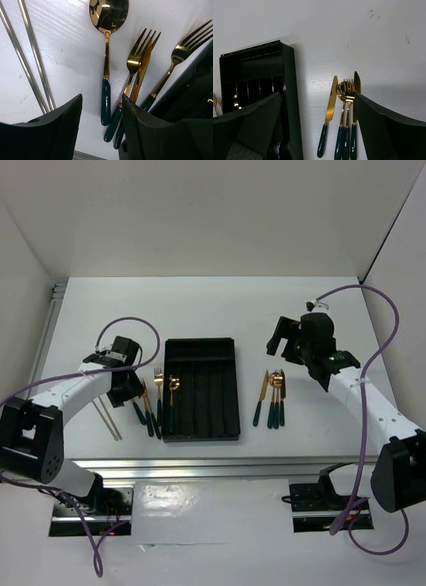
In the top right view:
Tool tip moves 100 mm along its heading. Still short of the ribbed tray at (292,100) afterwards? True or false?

false

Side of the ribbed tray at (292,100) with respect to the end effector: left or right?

From what I can see, left.

